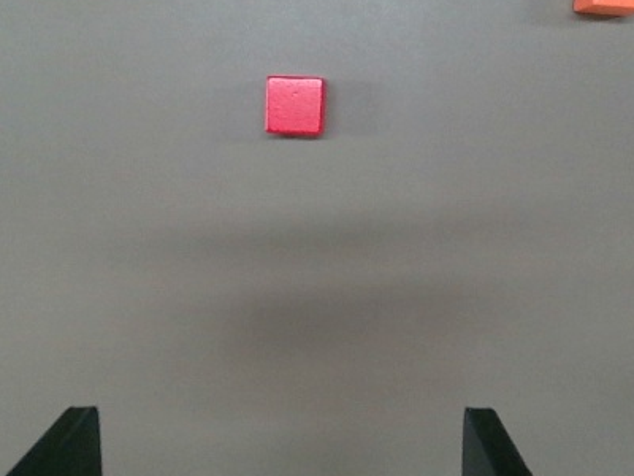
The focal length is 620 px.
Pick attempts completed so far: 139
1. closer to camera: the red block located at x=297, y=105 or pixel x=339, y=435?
The red block located at x=297, y=105.
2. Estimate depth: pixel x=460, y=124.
565 mm.
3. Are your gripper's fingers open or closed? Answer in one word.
Open
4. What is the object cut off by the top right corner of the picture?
It looks like part of an orange block.
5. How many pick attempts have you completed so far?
139 pick attempts
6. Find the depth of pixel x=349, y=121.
568 mm.
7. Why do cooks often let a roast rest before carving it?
Resting helps the meat keep more of its juices when it is cut.
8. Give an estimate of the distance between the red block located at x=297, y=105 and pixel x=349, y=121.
68 mm.
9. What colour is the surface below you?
The surface is grey.
